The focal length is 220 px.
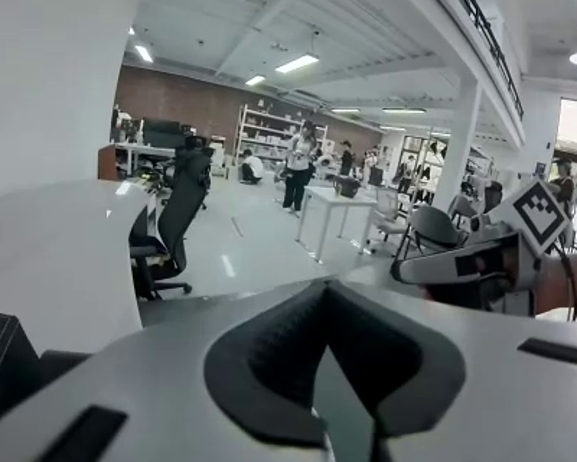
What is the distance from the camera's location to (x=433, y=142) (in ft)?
9.050

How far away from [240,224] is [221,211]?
1.602ft

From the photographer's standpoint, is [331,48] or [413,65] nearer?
[413,65]

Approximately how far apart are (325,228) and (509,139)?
17.497 ft

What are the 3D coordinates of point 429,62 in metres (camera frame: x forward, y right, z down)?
(1.870, 1.789, -2.093)

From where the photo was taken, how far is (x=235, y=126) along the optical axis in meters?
4.868

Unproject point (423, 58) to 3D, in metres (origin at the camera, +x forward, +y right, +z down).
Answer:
(1.908, 1.747, -2.195)

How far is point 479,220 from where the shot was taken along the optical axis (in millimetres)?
214

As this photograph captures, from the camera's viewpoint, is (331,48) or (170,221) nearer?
(170,221)

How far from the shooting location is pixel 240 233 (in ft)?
9.302

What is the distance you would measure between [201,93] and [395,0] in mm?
4802

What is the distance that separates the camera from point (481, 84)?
1.661m

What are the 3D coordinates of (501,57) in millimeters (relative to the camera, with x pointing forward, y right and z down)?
(1992, 3912, -2995)

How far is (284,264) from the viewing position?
2.374m

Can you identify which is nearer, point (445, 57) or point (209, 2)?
point (445, 57)

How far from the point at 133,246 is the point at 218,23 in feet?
10.332

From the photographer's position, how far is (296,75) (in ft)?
12.316

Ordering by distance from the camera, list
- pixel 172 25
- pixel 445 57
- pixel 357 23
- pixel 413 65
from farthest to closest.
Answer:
pixel 172 25 > pixel 413 65 > pixel 357 23 > pixel 445 57

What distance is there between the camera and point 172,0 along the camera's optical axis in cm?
166.2

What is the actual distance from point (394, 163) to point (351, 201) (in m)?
2.706

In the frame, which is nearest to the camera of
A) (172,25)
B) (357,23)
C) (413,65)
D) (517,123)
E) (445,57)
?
(445,57)

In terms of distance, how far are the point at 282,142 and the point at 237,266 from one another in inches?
142.31

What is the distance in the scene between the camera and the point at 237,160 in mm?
5142
